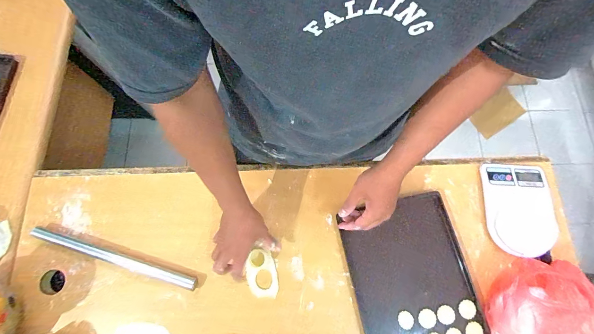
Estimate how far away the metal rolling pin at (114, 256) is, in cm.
59.2
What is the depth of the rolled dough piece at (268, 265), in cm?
58.9
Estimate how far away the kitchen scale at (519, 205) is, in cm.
62.3
